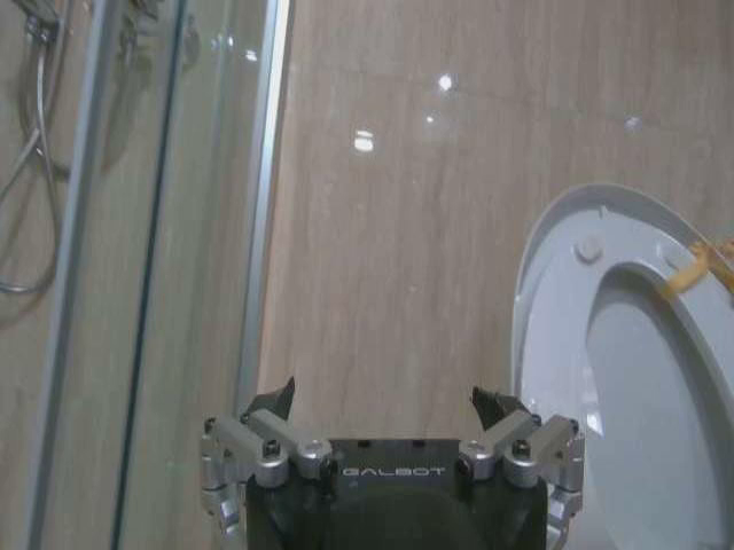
* **the surface at 4,99 depth (from camera):** 60.1 centimeters
* **viewer distance to the surface at 674,142:** 67.1 centimeters
* **camera-to-surface at 479,197 distance:** 64.7 centimeters
* **depth reading for the surface at 509,93:** 66.1 centimeters
